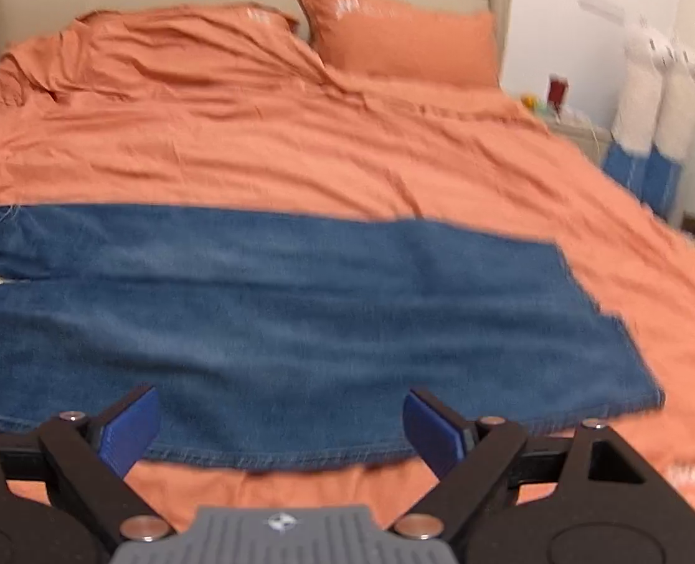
Q: Tell which is farther away: point (x=416, y=129) or point (x=650, y=143).
A: point (x=650, y=143)
Q: Could you estimate how far point (x=566, y=114) is from the camera? In cm, please.
A: 178.6
Q: Which is closer to where the photo was taken from, point (x=131, y=246) or point (x=168, y=352)?
A: point (x=168, y=352)
Q: For this photo, is point (x=502, y=289) or point (x=482, y=408) closer to the camera?
A: point (x=482, y=408)
Q: How much is the distance from point (x=168, y=352) to point (x=131, y=246)? In cm, please.
A: 22.5
